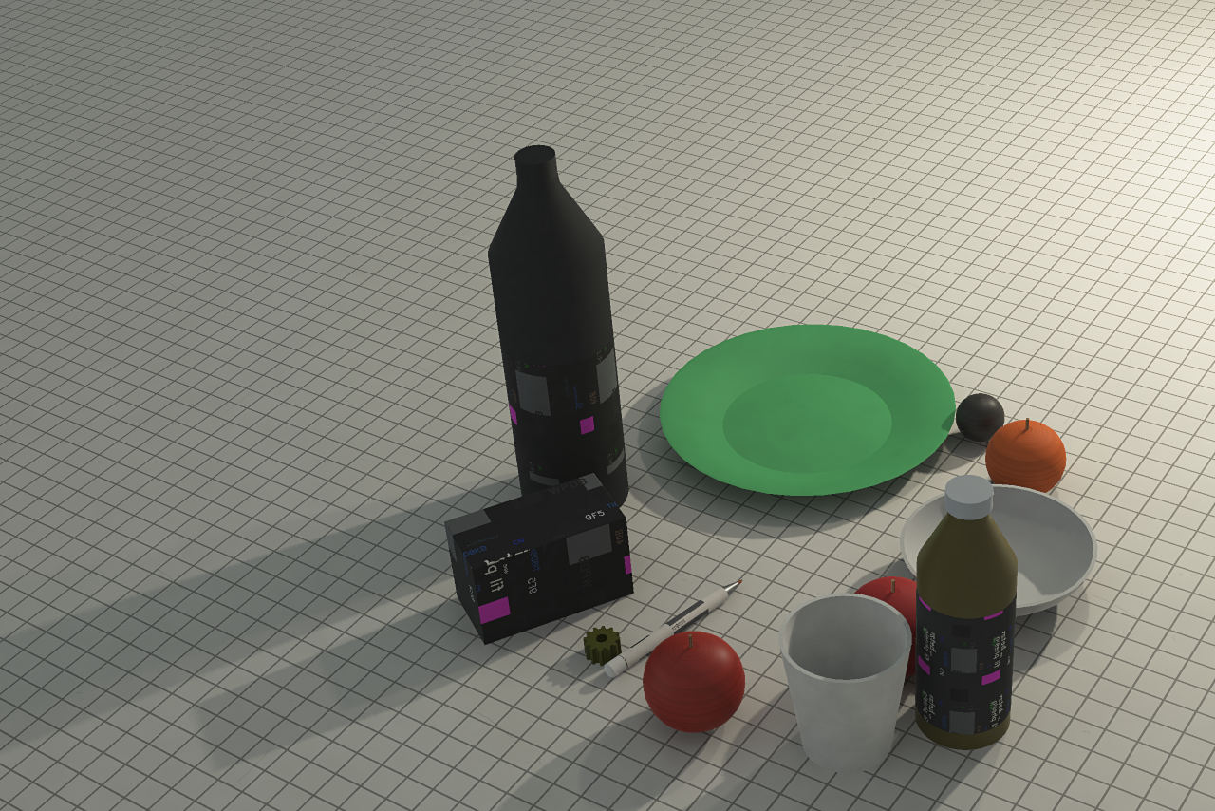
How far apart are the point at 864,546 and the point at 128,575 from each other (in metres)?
0.58

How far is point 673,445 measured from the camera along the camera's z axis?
1.58 m

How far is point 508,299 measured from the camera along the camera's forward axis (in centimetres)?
142.8

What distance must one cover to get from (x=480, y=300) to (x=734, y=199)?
29.5 cm

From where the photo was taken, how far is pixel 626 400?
65.93 inches

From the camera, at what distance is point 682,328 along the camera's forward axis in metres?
1.76

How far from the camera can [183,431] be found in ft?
5.56

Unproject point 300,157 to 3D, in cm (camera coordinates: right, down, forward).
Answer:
(-33.7, -27.2, 210.5)

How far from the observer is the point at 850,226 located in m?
1.88

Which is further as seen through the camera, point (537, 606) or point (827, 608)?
point (537, 606)

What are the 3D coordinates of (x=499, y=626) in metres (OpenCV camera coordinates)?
(-0.080, 0.164, 1.427)

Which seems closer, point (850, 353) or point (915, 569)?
point (915, 569)

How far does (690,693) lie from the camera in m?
1.30

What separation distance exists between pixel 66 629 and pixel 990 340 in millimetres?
821

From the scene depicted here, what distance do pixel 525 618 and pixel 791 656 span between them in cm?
23.3

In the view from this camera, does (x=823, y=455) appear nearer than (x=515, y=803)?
No

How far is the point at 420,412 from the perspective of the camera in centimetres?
168.6
